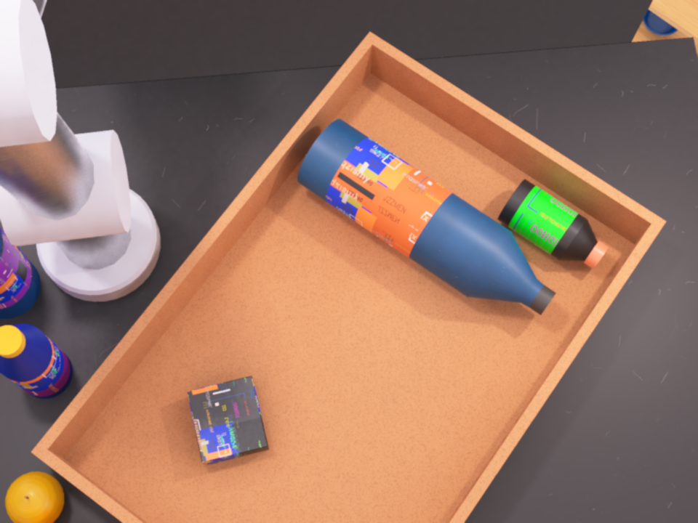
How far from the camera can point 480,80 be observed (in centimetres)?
135.0

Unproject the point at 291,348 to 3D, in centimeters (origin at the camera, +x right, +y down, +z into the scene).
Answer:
(-6.4, 9.8, 124.3)

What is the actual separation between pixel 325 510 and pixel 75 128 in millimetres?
541

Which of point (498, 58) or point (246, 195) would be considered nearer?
point (246, 195)

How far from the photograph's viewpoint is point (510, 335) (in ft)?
4.100

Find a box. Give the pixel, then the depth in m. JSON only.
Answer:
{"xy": [227, 420], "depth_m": 1.190}

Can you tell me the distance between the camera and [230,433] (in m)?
1.186

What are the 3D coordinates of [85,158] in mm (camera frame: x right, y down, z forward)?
(-244, -95, 1022)

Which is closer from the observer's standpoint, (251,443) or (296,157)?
(251,443)

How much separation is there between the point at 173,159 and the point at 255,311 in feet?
0.702

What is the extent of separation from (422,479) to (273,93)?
1.622ft

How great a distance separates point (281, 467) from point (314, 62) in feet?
2.192

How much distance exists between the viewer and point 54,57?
1.541m

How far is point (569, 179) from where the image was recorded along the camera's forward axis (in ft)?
4.100

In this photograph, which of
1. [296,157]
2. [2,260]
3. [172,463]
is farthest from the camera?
[296,157]

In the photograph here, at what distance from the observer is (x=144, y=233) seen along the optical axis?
1250mm

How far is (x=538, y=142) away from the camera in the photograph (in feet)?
4.082

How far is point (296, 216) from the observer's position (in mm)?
1291
